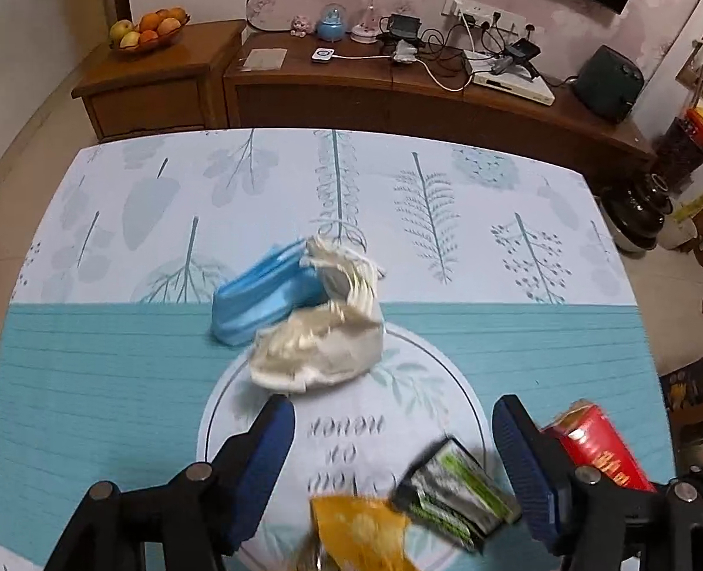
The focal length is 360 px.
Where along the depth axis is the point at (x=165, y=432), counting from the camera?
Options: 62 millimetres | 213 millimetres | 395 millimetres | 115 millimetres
213 millimetres
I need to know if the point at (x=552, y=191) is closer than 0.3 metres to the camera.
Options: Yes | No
No
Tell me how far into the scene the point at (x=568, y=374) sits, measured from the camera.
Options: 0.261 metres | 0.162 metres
0.261 metres
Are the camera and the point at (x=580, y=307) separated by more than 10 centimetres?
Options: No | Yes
Yes
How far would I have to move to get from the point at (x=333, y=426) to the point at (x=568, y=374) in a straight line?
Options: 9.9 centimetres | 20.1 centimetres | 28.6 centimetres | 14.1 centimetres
20.1 centimetres
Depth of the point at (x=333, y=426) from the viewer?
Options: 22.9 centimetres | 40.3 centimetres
22.9 centimetres
